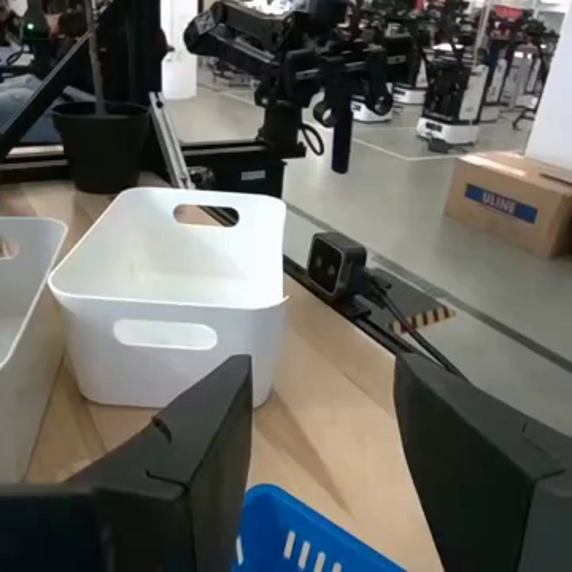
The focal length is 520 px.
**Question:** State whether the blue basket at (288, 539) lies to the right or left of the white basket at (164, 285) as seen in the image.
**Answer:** right

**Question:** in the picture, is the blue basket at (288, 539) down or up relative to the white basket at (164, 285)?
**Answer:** down

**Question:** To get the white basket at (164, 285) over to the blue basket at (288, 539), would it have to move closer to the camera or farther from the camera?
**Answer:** closer

